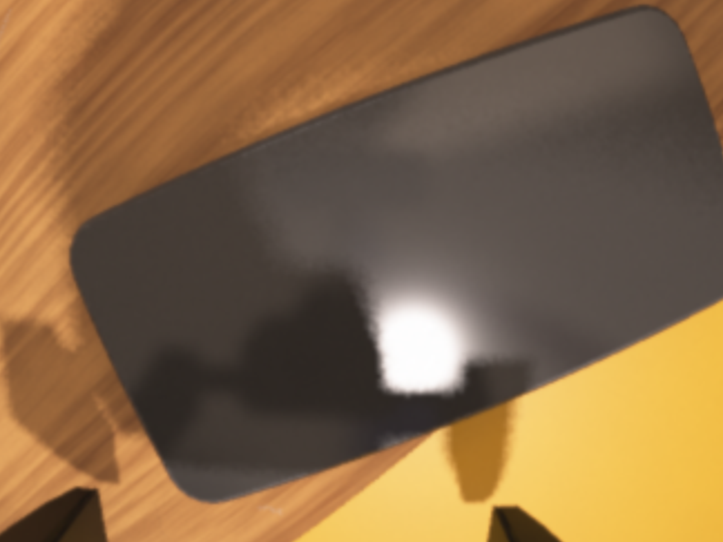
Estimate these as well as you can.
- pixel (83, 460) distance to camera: 140 millimeters
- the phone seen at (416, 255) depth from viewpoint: 124 millimeters
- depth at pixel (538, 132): 121 millimeters
